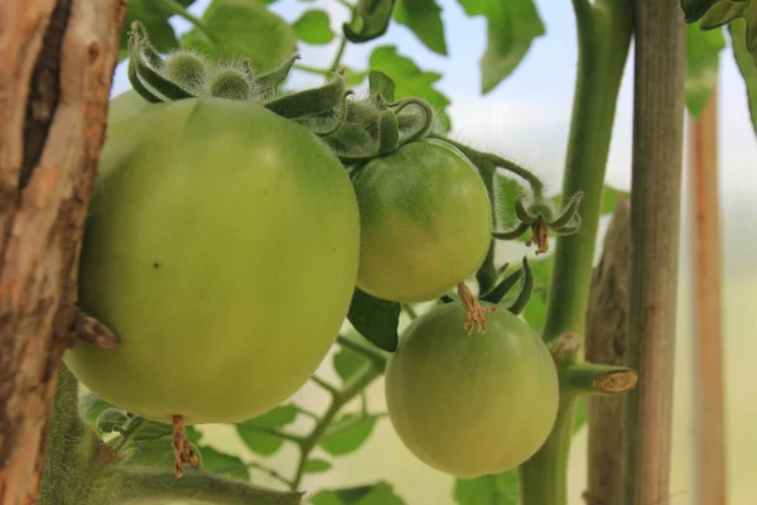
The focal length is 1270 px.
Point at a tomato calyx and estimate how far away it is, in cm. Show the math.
Location: (232, 85)
Opposite edges: (129, 62), (346, 110)
Apparent size = √((346 − 129)² + (110 − 62)²) = 222 px
Actual size ≈ 4.7 cm
Depth = focal length × actual size / apparent size = 1270 × 4.7 / 222 = 26.9 cm
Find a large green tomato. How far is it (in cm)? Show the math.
Location: (215, 260)
Opposite edges: (182, 414), (247, 104)
Apparent size = √((247 − 182)² + (414 − 104)²) = 317 px
Actual size ≈ 6.0 cm
Depth = focal length × actual size / apparent size = 1270 × 6.0 / 317 = 24.0 cm
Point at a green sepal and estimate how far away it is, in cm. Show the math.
Location: (309, 100)
Opposite edges: (268, 109), (343, 90)
Apparent size = √((343 − 268)² + (109 − 90)²) = 77 px
Actual size ≈ 1.6 cm
Depth = focal length × actual size / apparent size = 1270 × 1.6 / 77 = 26.4 cm
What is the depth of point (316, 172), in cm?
25.2
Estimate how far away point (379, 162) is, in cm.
29.9
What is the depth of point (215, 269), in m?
0.235
